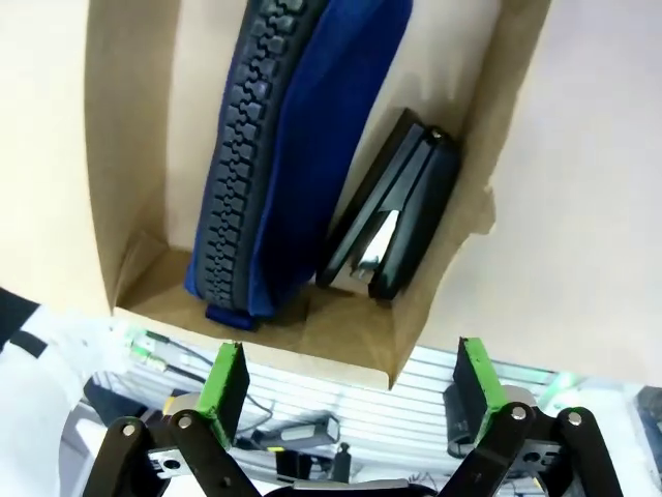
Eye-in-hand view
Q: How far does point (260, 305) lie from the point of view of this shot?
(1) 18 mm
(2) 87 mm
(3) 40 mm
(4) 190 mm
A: (4) 190 mm
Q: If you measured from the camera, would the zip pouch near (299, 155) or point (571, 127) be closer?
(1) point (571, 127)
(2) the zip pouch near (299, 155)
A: (2) the zip pouch near (299, 155)
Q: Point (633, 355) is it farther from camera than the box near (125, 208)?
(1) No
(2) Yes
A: (2) Yes
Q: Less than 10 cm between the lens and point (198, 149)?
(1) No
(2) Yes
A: (1) No
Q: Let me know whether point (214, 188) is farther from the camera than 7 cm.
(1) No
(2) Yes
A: (2) Yes
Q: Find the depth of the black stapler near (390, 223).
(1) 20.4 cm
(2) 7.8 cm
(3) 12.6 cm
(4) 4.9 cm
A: (1) 20.4 cm
